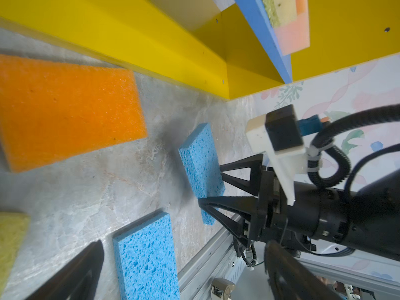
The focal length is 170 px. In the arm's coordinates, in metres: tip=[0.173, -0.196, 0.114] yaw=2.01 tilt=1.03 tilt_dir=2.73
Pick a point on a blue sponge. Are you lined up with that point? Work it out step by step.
Blue sponge: pixel (147, 257)
Spot straight below the gripper: (94, 221)
Error right in the picture: about 0.056 m
Error up in the picture: about -0.044 m
Picture right, in the arm's axes = (cos(yaw), sin(yaw)) = (cos(2.01), sin(2.01)) = (-0.425, 0.905)
Picture up, in the arm's axes = (-sin(yaw), cos(yaw)) = (-0.905, -0.425)
Move = error right * picture right + error up * picture up = 0.056 * (-0.425, 0.905) + (-0.044) * (-0.905, -0.425) = (0.016, 0.069) m
New position = tip + move = (0.173, -0.196) + (0.016, 0.069) = (0.189, -0.127) m
Distance to move = sqrt(0.016^2 + 0.069^2) = 0.071 m
Lined up (within 0.02 m)? 0.071 >= 0.02, so no
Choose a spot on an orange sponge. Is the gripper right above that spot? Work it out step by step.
Orange sponge: pixel (59, 109)
Spot straight below the gripper: (94, 221)
Error right in the picture: about -0.041 m
Error up in the picture: about 0.087 m
Picture right, in the arm's axes = (cos(yaw), sin(yaw)) = (cos(2.01), sin(2.01)) = (-0.425, 0.905)
Picture up, in the arm's axes = (-sin(yaw), cos(yaw)) = (-0.905, -0.425)
Move = error right * picture right + error up * picture up = -0.041 * (-0.425, 0.905) + 0.087 * (-0.905, -0.425) = (-0.061, -0.074) m
New position = tip + move = (0.173, -0.196) + (-0.061, -0.074) = (0.112, -0.270) m
Distance to move = sqrt((-0.061)^2 + (-0.074)^2) = 0.096 m
Lined up (within 0.02 m)? 0.096 >= 0.02, so no
